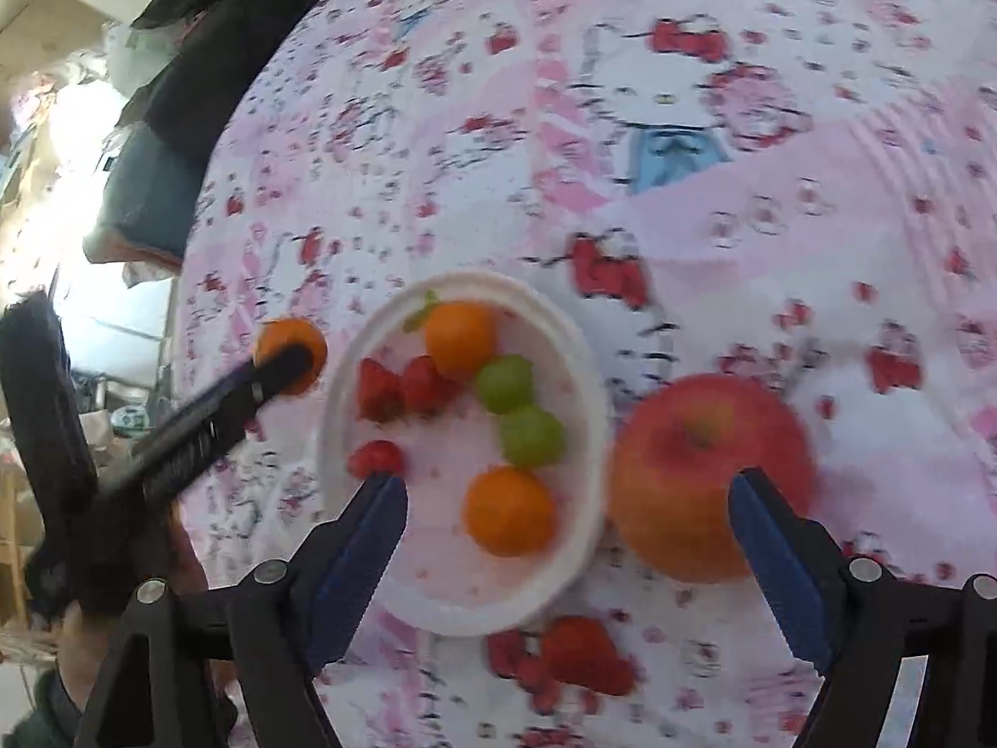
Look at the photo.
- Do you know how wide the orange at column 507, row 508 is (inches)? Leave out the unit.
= 1.7
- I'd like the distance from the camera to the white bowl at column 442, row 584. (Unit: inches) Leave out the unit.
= 9.2
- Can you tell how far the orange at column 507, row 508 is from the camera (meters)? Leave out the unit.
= 0.200
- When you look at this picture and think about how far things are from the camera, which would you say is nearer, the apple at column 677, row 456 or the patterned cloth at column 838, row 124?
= apple
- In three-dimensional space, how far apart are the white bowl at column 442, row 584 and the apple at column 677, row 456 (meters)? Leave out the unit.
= 0.169
